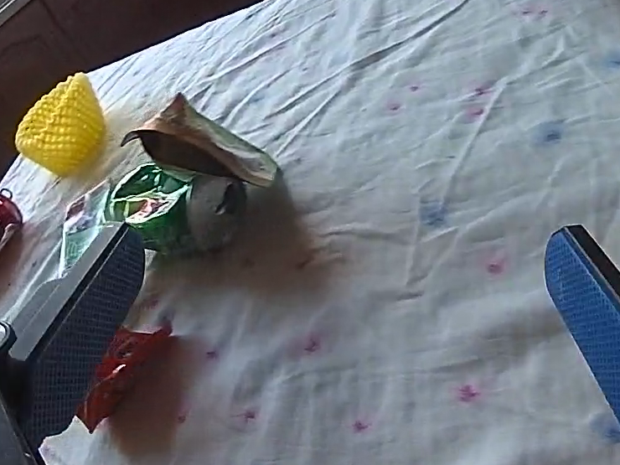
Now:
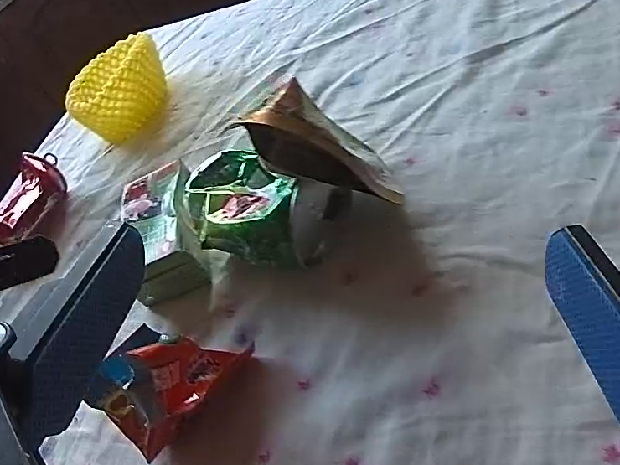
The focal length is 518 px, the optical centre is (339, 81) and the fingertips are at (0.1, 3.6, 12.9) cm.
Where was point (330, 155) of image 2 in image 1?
[204, 150]
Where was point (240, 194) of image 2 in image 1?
[153, 199]
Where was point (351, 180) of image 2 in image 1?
[225, 172]
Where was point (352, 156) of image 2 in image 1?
[224, 151]
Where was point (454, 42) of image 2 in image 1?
[343, 53]
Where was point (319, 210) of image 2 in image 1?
[216, 204]
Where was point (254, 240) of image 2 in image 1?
[164, 236]
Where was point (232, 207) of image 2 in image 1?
[146, 209]
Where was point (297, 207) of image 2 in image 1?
[193, 201]
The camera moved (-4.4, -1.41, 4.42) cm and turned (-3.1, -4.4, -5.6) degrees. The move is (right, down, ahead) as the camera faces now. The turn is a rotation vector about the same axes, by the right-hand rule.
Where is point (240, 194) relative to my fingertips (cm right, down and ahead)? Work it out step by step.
Same point in image 1: (153, 199)
Lens distortion: too large to triangulate
Estimated depth ≈ 26.5 cm
Right of the camera ≈ -5.3 cm
Down from the camera ≈ 6.0 cm
From the fingertips = (right, down, depth) − fingertips = (-5.3, 6.0, 26.5) − (0.1, 3.6, 12.9) = (-5.4, 2.4, 13.6) cm
Would closing now pinch that exact spot? no
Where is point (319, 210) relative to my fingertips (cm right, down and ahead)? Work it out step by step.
Same point in image 1: (216, 204)
Lens distortion: too large to triangulate
Estimated depth ≈ 24.2 cm
Right of the camera ≈ -1.0 cm
Down from the camera ≈ 6.2 cm
From the fingertips = (right, down, depth) − fingertips = (-1.0, 6.2, 24.2) − (0.1, 3.6, 12.9) = (-1.1, 2.6, 11.3) cm
Would closing now pinch that exact spot? no
